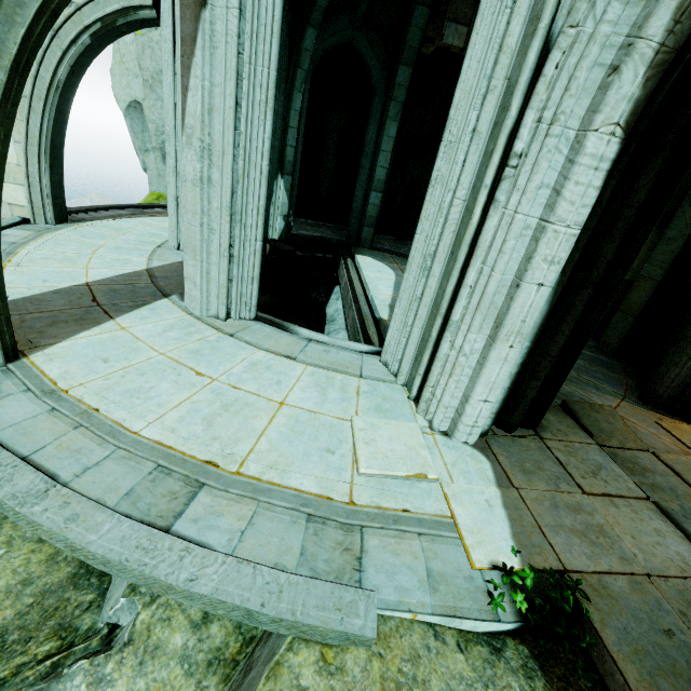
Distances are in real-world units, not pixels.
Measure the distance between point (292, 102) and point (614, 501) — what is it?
11074 mm

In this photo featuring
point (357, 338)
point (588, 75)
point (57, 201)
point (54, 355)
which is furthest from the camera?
point (57, 201)

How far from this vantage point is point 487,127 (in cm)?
338

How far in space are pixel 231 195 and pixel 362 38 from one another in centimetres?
880

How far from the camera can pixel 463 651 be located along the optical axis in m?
2.21

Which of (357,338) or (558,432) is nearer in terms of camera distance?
(558,432)

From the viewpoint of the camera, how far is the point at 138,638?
236 cm

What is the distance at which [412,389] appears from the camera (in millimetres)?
4395

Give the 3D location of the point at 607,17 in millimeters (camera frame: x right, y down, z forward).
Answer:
(1717, -2149, 2266)

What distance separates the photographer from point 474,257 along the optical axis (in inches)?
132

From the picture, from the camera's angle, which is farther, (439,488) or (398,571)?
(439,488)

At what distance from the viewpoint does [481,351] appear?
3568 millimetres

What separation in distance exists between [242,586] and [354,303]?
6.32 meters

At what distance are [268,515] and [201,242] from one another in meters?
3.79

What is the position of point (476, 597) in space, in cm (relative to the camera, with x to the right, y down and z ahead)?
(93, 179, 245)

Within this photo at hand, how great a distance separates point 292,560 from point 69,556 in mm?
2084

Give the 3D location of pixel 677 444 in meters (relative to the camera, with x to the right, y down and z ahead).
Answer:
(4.64, 1.38, 4.83)

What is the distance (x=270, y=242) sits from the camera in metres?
11.1

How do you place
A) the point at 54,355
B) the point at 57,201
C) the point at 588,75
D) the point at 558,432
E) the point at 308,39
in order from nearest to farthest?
the point at 588,75, the point at 54,355, the point at 558,432, the point at 57,201, the point at 308,39

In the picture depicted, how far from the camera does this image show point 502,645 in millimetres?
2332

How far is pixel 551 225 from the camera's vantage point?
111 inches

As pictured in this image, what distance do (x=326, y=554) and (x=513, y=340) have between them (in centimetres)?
248

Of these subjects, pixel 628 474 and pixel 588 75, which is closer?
pixel 588 75
